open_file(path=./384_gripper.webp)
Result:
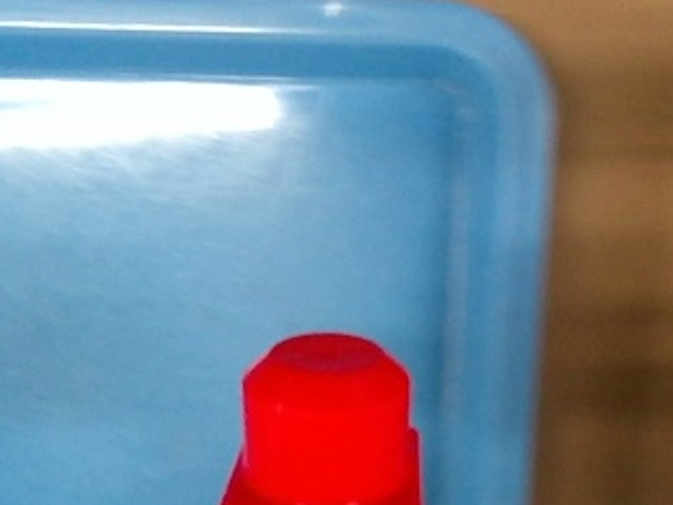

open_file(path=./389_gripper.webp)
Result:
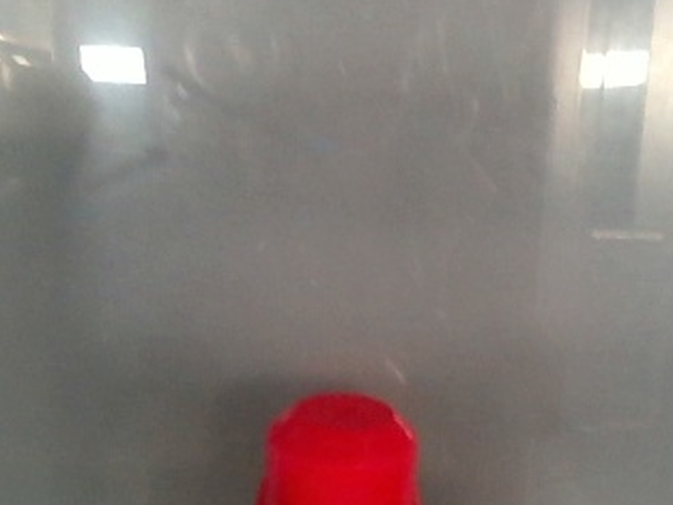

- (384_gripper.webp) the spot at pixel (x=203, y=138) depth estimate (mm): 282
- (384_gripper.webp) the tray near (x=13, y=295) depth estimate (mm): 295
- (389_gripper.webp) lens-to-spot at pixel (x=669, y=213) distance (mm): 154
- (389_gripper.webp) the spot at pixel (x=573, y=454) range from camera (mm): 163
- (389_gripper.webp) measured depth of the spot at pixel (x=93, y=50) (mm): 152
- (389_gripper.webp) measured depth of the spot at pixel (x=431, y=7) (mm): 149
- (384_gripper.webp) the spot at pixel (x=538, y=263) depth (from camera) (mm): 259
